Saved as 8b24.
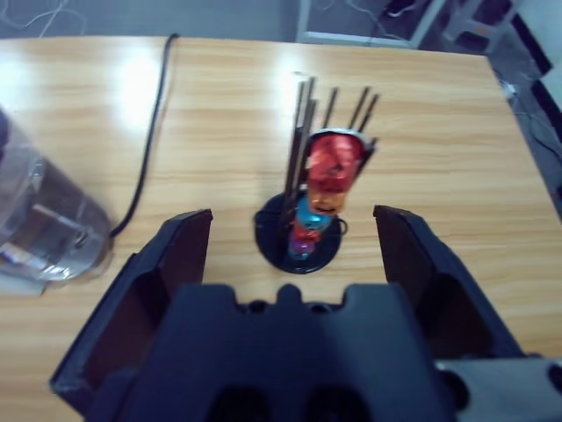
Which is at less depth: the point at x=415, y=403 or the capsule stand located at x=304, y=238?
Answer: The point at x=415, y=403
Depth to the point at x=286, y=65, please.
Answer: Approx. 436 millimeters
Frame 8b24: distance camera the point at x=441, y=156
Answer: Approx. 398 millimeters
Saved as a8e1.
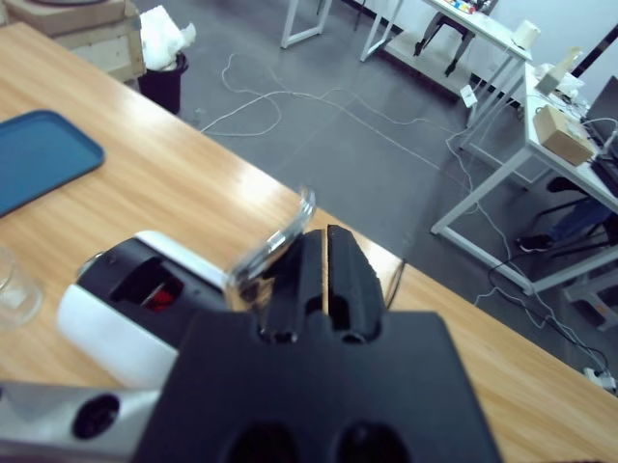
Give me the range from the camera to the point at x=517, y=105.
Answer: Approx. 3195 millimeters
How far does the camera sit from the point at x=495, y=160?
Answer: Approx. 2522 millimeters
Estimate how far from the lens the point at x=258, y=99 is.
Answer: Approx. 1946 millimeters
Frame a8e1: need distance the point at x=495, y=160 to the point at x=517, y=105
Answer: Approx. 1262 millimeters
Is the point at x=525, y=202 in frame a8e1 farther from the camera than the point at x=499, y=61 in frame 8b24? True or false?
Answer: True
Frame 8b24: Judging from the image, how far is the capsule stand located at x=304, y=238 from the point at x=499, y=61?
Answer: Approx. 2255 millimeters
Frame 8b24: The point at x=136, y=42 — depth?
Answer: Approx. 422 millimeters
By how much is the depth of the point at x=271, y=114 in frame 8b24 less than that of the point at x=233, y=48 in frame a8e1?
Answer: 1798 millimeters
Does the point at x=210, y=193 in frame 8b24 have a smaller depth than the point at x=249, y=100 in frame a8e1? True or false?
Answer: True
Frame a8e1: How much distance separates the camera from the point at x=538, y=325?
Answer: Approx. 1665 millimeters
